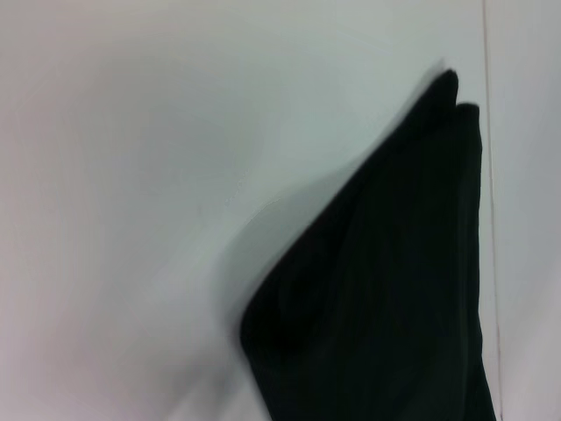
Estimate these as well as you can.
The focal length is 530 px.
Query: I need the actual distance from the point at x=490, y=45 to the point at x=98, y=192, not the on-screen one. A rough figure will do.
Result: 0.30 meters
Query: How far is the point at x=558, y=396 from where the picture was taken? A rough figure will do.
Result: 0.93 meters
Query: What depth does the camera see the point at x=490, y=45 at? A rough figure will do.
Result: 0.35 meters
